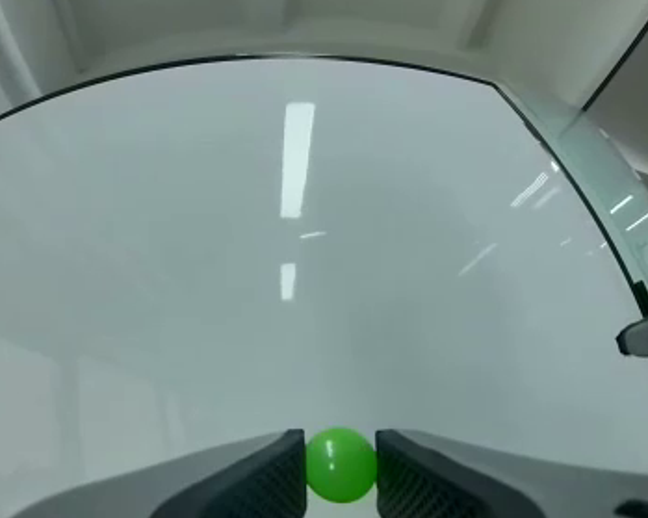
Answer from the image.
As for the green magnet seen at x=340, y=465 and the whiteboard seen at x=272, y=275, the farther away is the whiteboard.
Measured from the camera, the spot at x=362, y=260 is 28.0cm away.
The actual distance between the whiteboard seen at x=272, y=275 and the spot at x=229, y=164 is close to 16.1cm.
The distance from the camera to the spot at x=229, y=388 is 20.5cm.
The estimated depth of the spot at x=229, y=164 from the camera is 32.9cm.
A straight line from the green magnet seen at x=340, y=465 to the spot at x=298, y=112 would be 43.1cm long.
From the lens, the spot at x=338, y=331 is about 24.0cm away.
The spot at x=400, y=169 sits 35.9cm from the camera.
